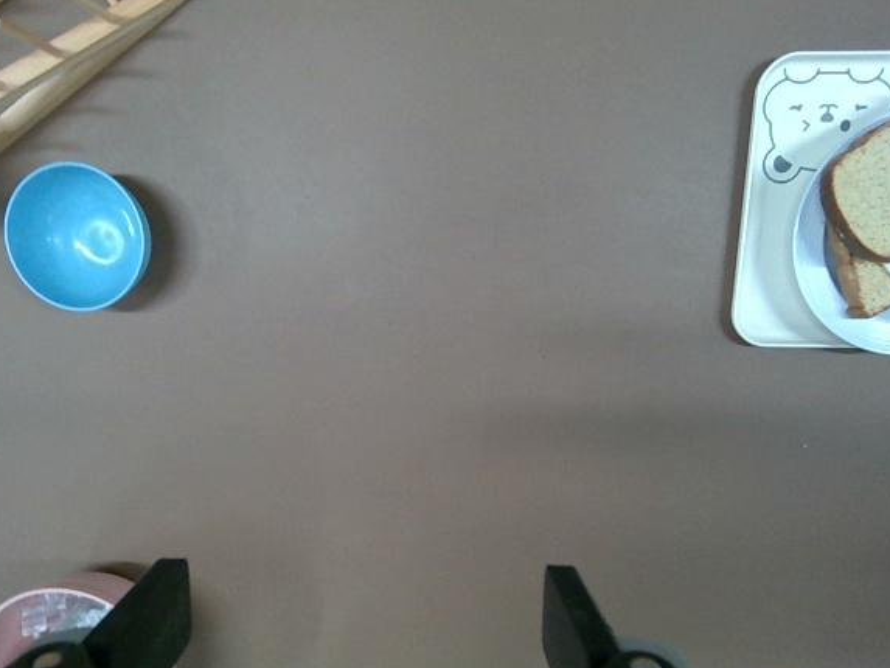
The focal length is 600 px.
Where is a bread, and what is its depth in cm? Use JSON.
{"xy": [861, 174], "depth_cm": 50.0}
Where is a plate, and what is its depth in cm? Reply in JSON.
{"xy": [875, 333], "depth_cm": 56.4}
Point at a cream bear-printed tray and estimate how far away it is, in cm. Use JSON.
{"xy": [816, 100], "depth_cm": 55.2}
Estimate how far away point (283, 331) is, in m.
0.615
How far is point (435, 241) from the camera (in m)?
0.592
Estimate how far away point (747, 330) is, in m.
0.588
